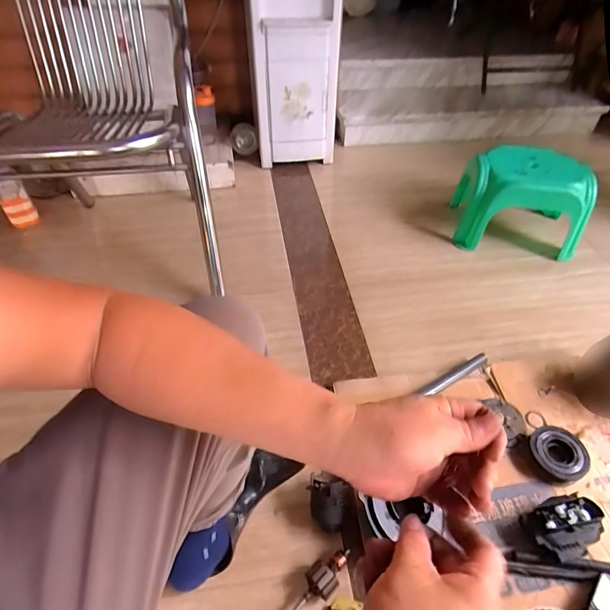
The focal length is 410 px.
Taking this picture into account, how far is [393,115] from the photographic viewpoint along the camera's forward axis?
200.3cm

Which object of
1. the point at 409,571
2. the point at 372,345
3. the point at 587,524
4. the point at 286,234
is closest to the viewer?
the point at 409,571

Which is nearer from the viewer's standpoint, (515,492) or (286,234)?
(515,492)

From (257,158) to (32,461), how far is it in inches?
60.48

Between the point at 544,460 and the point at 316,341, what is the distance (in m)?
0.541

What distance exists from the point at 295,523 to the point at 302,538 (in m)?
0.025

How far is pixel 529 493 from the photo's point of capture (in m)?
0.743

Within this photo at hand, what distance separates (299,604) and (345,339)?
0.562 m

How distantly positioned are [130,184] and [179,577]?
116.9 cm

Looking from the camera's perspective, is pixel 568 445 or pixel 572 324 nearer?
pixel 568 445

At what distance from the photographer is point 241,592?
2.102ft

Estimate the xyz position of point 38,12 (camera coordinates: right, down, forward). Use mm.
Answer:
(-540, -592, 858)

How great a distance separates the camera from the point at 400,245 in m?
1.334

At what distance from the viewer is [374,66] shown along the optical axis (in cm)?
226.7

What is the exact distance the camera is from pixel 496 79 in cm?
228.8

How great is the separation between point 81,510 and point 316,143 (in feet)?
5.356

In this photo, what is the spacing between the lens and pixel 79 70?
92.4 centimetres

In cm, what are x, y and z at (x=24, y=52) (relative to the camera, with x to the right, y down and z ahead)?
(-75.2, -67.9, 113.6)

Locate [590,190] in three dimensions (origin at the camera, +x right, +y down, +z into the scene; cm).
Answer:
(87.1, -34.7, 123.9)

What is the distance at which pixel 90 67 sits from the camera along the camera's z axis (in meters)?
0.896

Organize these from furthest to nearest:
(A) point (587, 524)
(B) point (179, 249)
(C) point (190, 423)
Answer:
(B) point (179, 249), (A) point (587, 524), (C) point (190, 423)

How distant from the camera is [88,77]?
0.934m

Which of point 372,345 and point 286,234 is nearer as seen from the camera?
point 372,345
